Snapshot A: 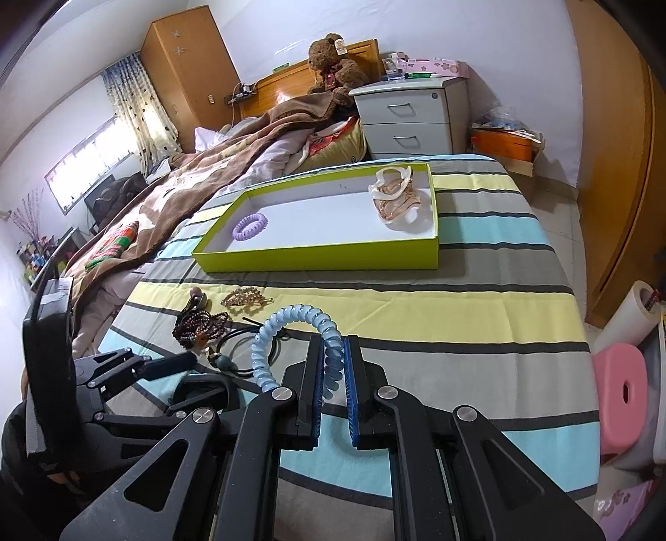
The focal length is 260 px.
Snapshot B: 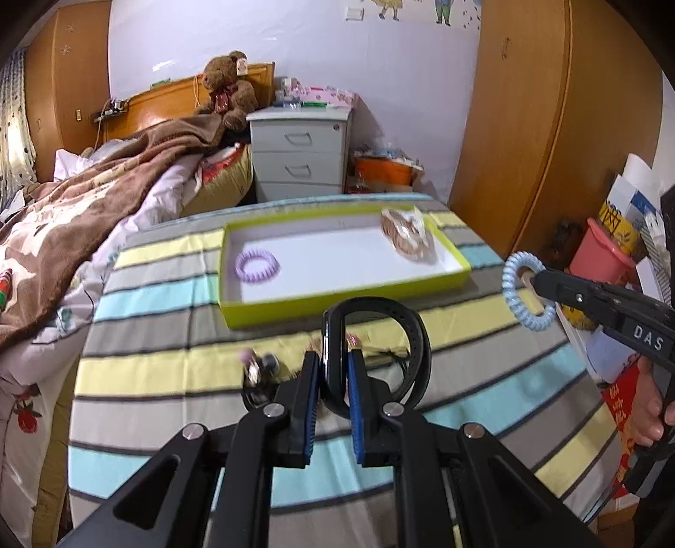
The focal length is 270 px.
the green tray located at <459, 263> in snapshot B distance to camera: 30.7 centimetres
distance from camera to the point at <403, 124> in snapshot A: 84.9 centimetres
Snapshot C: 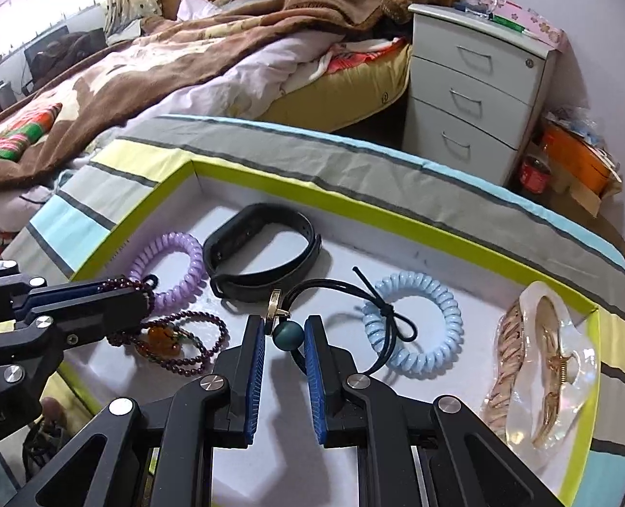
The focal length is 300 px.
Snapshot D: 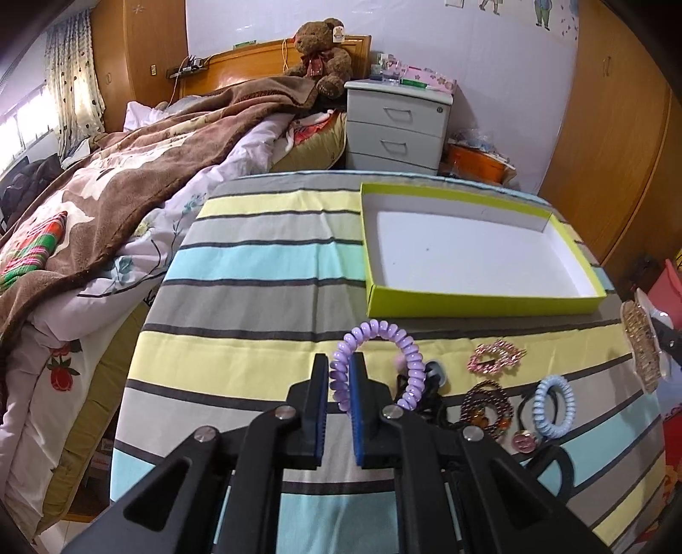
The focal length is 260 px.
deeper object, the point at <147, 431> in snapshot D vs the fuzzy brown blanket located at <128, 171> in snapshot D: the fuzzy brown blanket located at <128, 171> in snapshot D
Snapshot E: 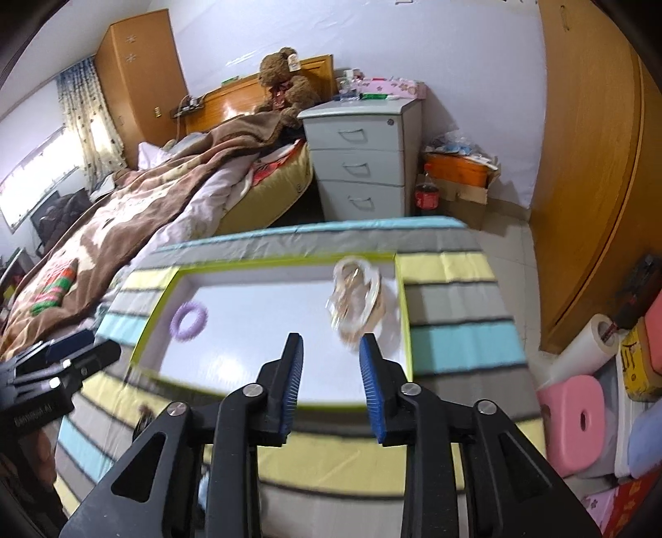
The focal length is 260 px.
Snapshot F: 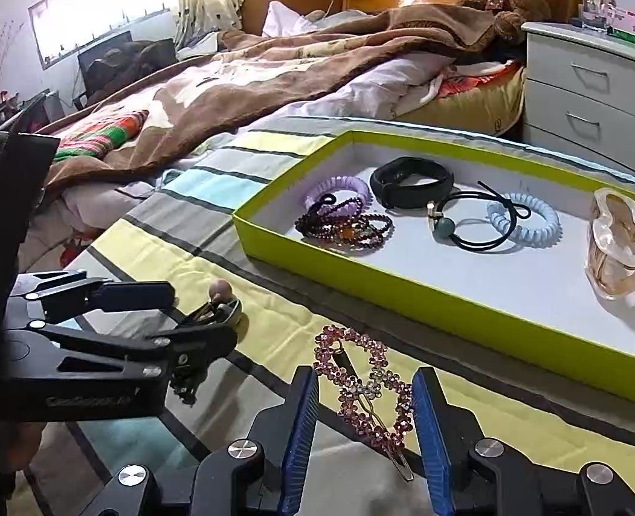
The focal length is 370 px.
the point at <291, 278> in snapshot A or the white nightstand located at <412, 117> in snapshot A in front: the point at <291, 278> in snapshot A
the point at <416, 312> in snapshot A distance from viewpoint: 18.1 centimetres
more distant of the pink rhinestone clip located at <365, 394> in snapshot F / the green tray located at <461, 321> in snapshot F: the green tray
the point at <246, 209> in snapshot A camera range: 37.7 centimetres
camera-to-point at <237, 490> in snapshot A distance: 3.8 centimetres
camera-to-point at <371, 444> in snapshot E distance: 16.1 centimetres
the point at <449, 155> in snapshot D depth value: 101.2 centimetres
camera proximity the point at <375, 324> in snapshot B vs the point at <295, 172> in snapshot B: the point at <375, 324> in snapshot B
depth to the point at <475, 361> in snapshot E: 19.0 centimetres
